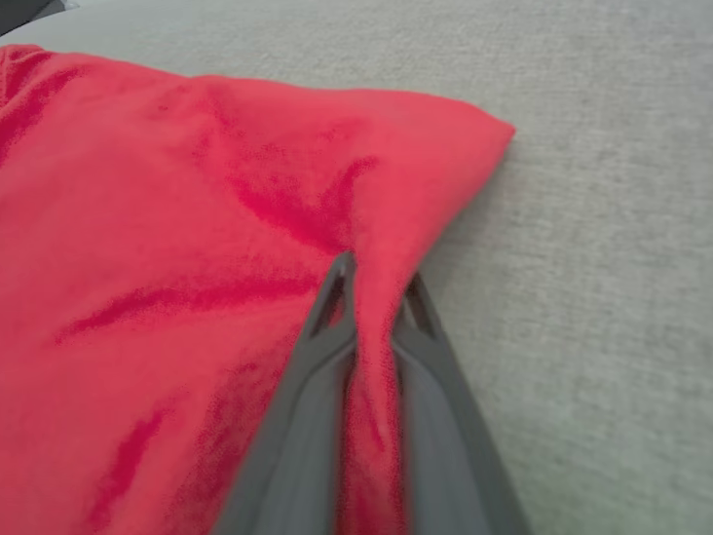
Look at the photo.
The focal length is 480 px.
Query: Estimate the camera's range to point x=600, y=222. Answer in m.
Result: About 0.115 m
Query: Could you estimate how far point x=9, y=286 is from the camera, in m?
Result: About 0.126 m
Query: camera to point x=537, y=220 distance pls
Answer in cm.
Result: About 12.1 cm
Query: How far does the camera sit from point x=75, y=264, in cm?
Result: About 12.2 cm
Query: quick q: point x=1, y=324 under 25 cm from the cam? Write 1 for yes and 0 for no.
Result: 1
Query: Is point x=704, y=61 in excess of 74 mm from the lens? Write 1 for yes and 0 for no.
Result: 1
